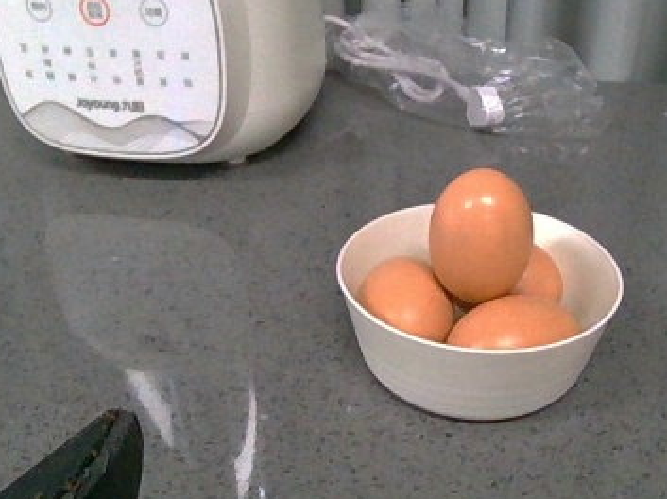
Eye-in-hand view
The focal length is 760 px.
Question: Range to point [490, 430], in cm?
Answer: 29.5 centimetres

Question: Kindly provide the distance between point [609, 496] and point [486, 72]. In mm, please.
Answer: 384 millimetres

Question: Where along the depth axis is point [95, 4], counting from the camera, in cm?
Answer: 44.3 centimetres

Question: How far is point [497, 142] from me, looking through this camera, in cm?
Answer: 56.2 centimetres

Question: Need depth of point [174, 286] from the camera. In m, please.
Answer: 0.394 metres

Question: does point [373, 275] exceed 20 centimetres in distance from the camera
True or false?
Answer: true

